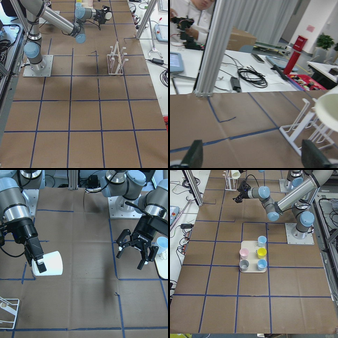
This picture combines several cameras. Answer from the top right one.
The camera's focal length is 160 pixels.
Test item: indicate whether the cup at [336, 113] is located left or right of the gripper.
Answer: Right.
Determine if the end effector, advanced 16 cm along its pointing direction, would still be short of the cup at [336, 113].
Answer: Yes.
